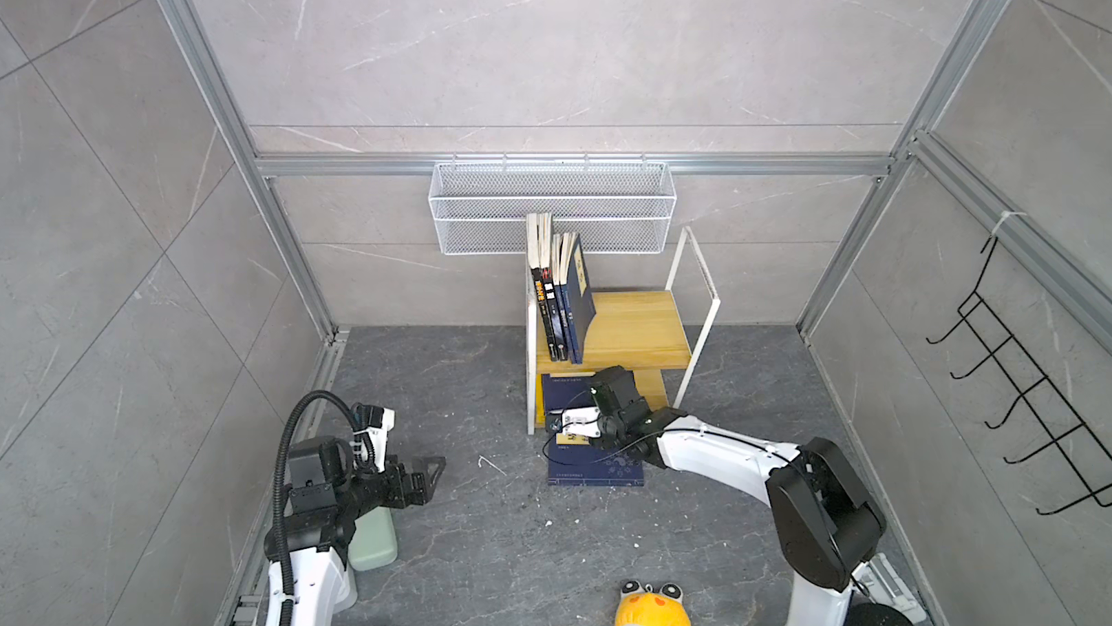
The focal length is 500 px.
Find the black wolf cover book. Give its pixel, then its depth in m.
(552, 297), 0.777 m
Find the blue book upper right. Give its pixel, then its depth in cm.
(562, 243), 81.6 cm
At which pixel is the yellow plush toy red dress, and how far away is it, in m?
(651, 624), 0.736 m
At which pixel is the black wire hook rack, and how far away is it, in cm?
(1106, 484), 59.3 cm
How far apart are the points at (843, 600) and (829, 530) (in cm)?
12.8
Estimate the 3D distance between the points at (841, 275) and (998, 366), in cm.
43.2
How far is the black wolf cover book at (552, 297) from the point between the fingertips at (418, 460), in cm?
33.4
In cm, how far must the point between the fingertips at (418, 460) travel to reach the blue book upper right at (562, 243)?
42.0
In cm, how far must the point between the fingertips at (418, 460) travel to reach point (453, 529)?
18.1
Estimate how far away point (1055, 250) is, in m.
0.661
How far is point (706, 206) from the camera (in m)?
1.021
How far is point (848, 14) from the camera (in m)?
0.772
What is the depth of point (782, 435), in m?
1.041
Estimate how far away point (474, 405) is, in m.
1.091
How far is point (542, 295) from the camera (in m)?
0.773
